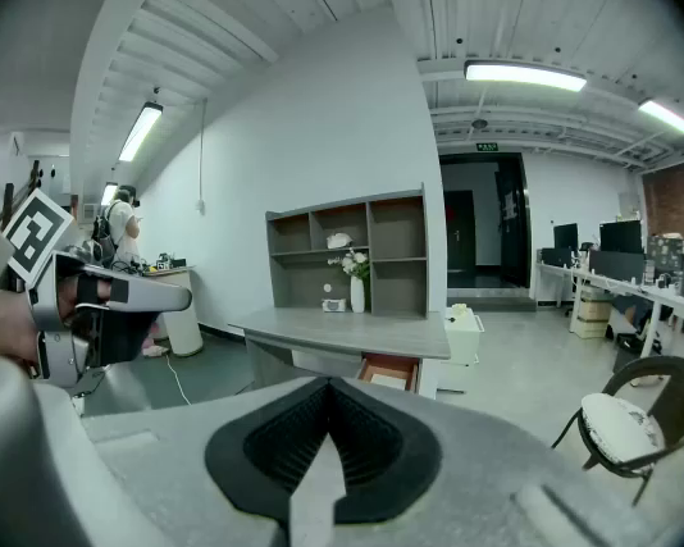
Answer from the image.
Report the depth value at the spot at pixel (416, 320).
roughly 0.817 m
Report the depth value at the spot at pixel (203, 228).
roughly 1.548 m
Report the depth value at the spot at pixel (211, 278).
roughly 1.576 m
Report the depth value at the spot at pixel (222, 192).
roughly 1.389 m
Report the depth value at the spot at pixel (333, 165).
roughly 1.012 m
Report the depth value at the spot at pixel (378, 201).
roughly 0.873 m
